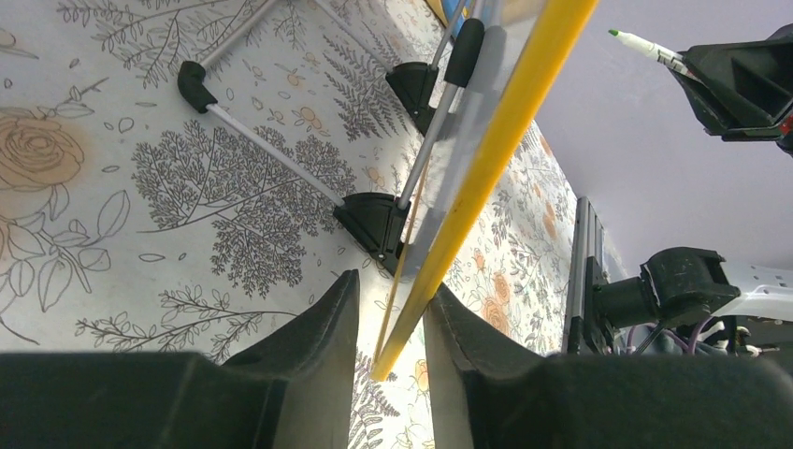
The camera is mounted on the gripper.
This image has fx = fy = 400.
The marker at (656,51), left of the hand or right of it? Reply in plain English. Relative to the gripper, the marker at (656,51) is on the right.
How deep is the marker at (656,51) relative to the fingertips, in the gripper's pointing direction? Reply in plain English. The gripper's remaining advance to be level with the marker at (656,51) is 8.6 in.
